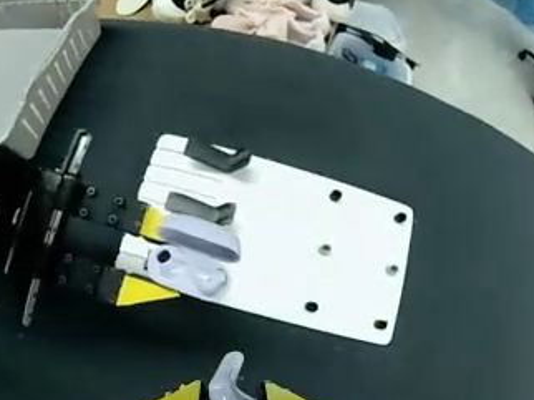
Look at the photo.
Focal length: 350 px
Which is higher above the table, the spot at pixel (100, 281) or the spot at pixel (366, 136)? the spot at pixel (100, 281)
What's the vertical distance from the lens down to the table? approx. 35.2 centimetres
